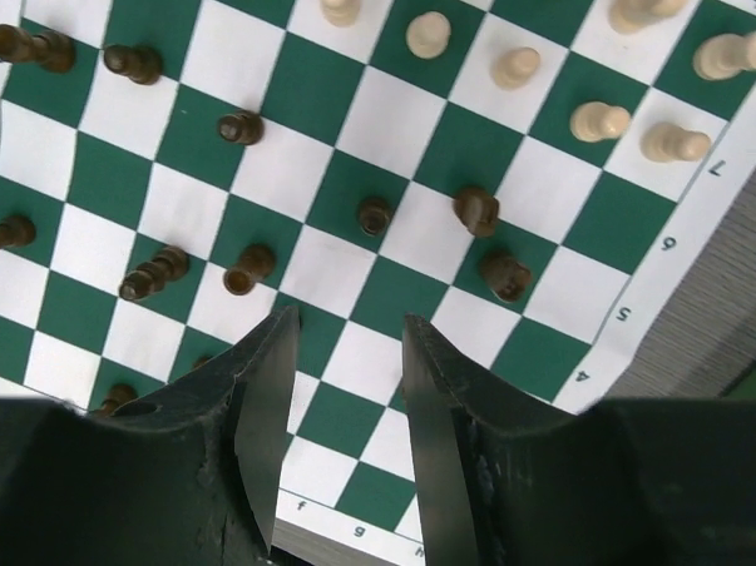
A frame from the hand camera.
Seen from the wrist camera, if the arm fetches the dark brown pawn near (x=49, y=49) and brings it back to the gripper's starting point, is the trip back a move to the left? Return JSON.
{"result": "no"}
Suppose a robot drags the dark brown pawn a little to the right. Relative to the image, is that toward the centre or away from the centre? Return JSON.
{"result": "toward the centre"}
